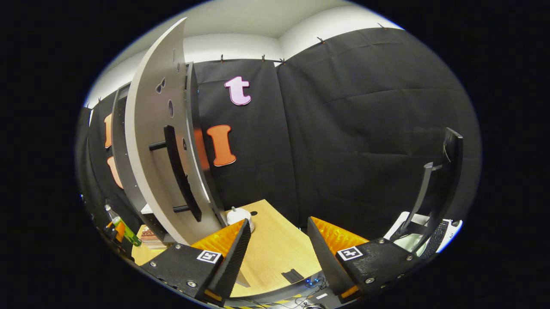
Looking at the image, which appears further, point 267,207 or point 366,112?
point 267,207

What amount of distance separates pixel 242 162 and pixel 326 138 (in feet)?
0.63

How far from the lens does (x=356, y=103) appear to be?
190mm

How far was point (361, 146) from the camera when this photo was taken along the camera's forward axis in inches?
8.11

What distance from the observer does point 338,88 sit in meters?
0.21

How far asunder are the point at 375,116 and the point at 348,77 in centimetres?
9.6

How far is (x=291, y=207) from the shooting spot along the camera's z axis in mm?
372

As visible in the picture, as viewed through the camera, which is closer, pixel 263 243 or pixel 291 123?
pixel 263 243

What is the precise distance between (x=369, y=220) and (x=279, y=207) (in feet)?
0.77

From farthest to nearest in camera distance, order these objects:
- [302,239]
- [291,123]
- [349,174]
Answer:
[291,123] → [349,174] → [302,239]

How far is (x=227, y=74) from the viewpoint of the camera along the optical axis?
0.840ft

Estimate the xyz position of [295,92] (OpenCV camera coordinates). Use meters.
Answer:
(0.049, -0.181, 0.299)

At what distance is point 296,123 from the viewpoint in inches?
12.73

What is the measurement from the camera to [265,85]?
0.30 meters

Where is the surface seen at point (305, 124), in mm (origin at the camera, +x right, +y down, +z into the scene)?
(68, -89, 304)

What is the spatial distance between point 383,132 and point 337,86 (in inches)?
5.12

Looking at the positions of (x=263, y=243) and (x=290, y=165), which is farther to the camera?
(x=290, y=165)

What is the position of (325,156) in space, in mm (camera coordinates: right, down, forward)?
(106, -4, 278)

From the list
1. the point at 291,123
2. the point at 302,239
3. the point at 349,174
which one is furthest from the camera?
the point at 291,123

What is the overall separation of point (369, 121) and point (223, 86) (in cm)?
31.0

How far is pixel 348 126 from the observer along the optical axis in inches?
8.58

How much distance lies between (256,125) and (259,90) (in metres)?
0.11

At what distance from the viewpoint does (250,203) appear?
0.32 m
